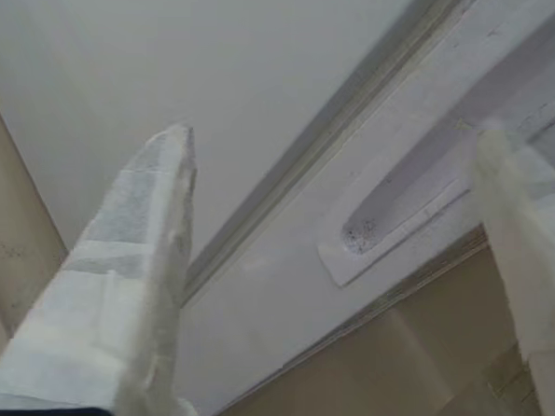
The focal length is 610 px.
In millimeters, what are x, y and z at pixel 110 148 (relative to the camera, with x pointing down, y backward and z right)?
(-26, -267, -73)

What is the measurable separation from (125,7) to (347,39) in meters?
0.105

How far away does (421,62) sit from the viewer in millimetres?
140

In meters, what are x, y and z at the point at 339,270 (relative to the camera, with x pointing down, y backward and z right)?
(0.018, -0.176, 0.018)

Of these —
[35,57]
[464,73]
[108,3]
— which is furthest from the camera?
[35,57]

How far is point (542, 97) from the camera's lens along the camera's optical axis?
0.133 m

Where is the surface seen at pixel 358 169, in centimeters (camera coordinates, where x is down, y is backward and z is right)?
(-1.0, -16.0, 2.2)

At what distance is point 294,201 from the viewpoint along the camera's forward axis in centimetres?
18.6

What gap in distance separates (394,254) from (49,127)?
0.214m

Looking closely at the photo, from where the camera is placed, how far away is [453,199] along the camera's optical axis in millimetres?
147

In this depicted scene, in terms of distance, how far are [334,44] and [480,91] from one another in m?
0.044

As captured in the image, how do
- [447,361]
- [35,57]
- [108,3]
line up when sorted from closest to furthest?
[108,3] < [35,57] < [447,361]

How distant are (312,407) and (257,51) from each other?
244 mm

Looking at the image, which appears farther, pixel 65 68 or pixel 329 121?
pixel 65 68

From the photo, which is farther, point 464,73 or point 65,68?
point 65,68

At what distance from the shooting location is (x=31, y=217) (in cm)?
34.2

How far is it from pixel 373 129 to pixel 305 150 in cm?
2.9

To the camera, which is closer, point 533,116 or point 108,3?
point 533,116

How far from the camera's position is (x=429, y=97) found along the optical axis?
139mm

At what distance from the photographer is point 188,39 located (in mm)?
204

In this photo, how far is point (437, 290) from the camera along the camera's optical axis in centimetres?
47.1

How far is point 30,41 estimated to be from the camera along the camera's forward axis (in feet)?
0.972

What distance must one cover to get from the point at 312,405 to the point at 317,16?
0.857 feet
